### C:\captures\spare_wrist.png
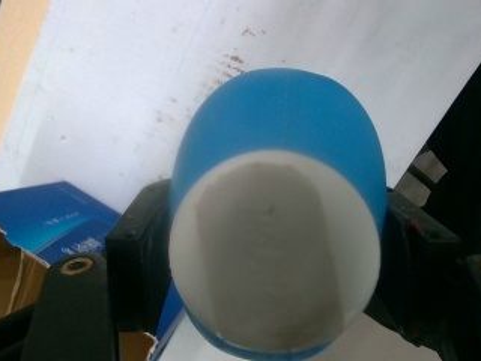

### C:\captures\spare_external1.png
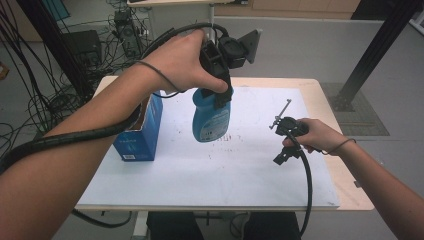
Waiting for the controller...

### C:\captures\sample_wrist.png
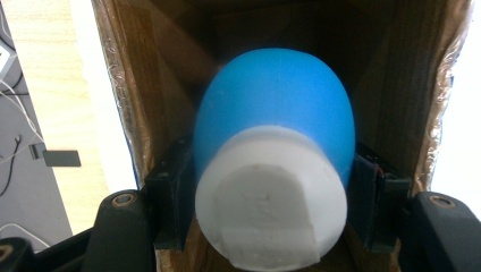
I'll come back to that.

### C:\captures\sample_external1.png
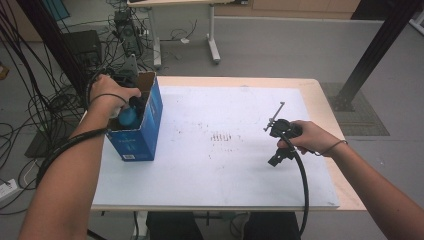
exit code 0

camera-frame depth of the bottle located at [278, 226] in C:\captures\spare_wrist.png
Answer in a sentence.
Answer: The camera sees the bottle located at [278, 226] in C:\captures\spare_wrist.png at a depth of 6.4cm.
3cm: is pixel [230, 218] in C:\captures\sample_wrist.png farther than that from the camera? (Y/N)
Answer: Y
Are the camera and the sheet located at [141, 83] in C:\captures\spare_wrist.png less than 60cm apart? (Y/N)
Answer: Y
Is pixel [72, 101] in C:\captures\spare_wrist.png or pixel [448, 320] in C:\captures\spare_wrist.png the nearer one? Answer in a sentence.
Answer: In the depth comparison of pixel [72, 101] in C:\captures\spare_wrist.png and pixel [448, 320] in C:\captures\spare_wrist.png, the closer one is pixel [448, 320] in C:\captures\spare_wrist.png.
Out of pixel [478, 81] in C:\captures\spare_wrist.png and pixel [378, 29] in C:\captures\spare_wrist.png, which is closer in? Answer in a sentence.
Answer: Of pixel [478, 81] in C:\captures\spare_wrist.png and pixel [378, 29] in C:\captures\spare_wrist.png, the lower depth value goes to pixel [378, 29] in C:\captures\spare_wrist.png.
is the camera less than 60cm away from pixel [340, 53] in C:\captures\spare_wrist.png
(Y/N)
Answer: Y
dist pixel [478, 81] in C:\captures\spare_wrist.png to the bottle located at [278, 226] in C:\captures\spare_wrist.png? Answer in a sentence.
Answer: The straight-line distance between pixel [478, 81] in C:\captures\spare_wrist.png and the bottle located at [278, 226] in C:\captures\spare_wrist.png is 49.6cm.
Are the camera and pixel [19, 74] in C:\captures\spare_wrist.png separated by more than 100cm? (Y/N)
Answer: N
